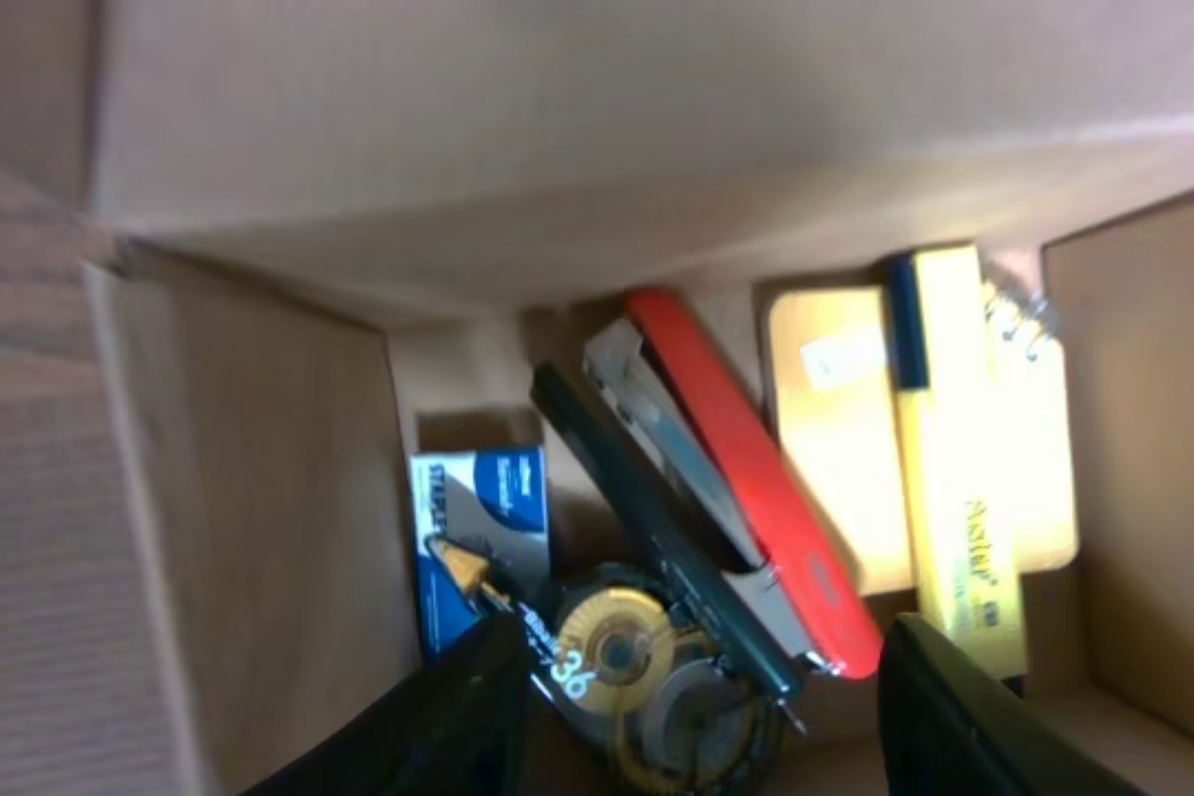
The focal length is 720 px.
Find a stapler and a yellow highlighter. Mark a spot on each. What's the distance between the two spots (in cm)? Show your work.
Stapler: at (690, 423), depth ≈ 16.5 cm
Yellow highlighter: at (947, 432), depth ≈ 17.2 cm
Gap across the image ≈ 6.1 cm
Depth gap = 17.2 - 16.5 = 0.7 cm
Total distance = sqrt(gap across the image^2 + depth gap^2) = sqrt(6.1^2 + 0.7^2) = 6.1 cm
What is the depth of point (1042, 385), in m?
0.190
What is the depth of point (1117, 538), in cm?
19.0
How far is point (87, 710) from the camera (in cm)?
17.1
